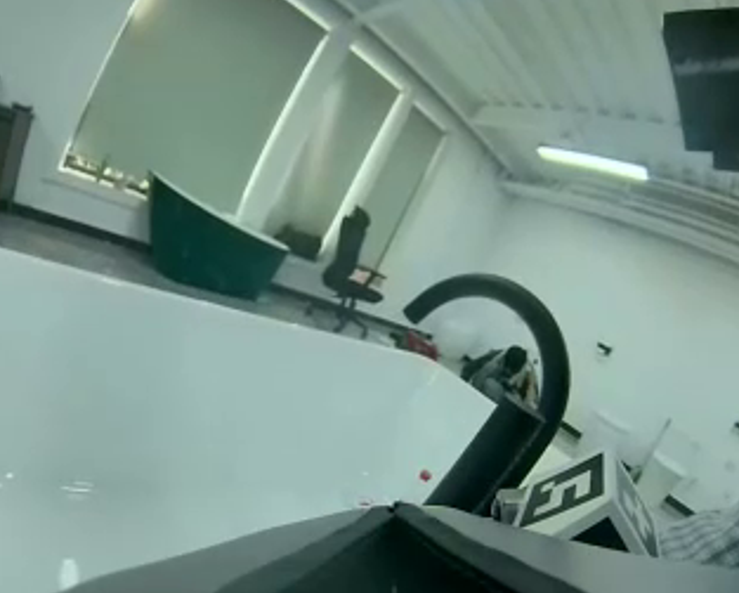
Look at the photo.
> Give me the depth of the point at <360, 305>.
about 14.8 ft
> Estimate the distance between the camera and the point at <530, 225>.
about 15.8 ft
> From this vantage point, how far off is the point at <64, 275>?
about 1.8 ft
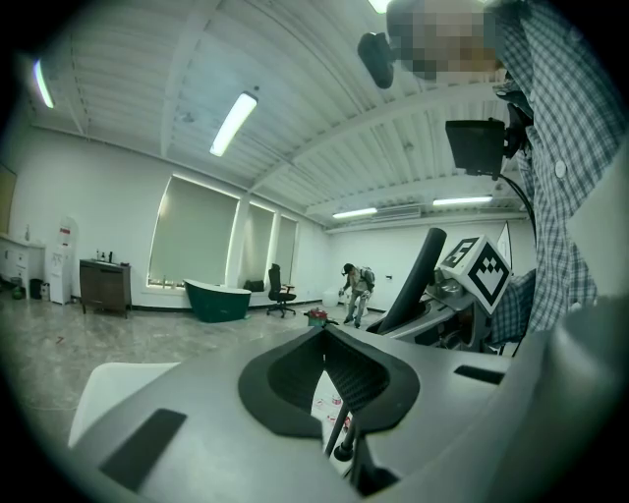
> Give me the depth of the point at <390, 189>.
about 9.4 ft
> Estimate the distance between the camera and the point at <225, 157>.
about 7.6 ft
> From this vantage point, how far off is the point at <278, 331>?
about 7.8 ft
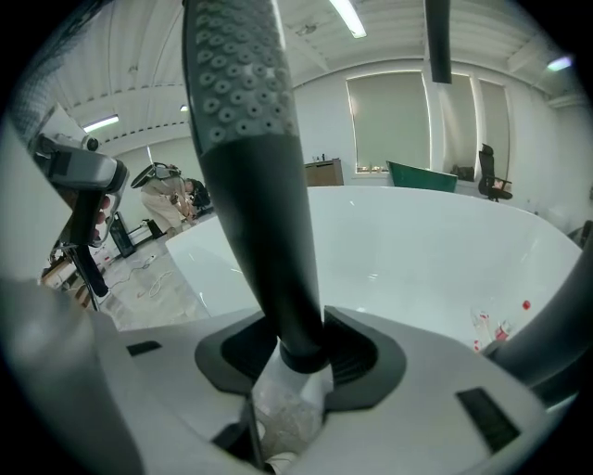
> Give me the depth of the point at <395, 146>.
about 7.6 ft
> Estimate the distance between the camera and the point at <379, 133>.
about 7.7 ft
> From this vantage point, how far off is the point at <324, 169>?
about 9.2 ft
